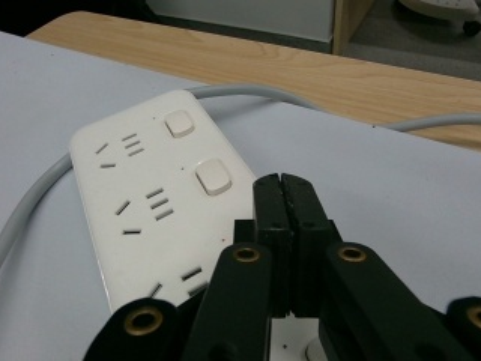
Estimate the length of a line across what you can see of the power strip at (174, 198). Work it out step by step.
Physical size ≈ 7.1 cm
Edge pixels: (87, 222), (252, 177)
Apparent size = √((252 − 87)² + (222 − 177)²) = 171 px
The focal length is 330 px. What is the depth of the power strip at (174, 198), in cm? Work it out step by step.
Depth = focal length × physical size / apparent size = 330 × 7.1 / 171 = 13.7 cm
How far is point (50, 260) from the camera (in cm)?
15.6
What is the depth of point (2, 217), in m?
0.178
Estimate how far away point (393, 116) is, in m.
0.222
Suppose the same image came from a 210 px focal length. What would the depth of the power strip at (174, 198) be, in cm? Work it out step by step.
Depth = focal length × physical size / apparent size = 210 × 7.1 / 171 = 8.7 cm
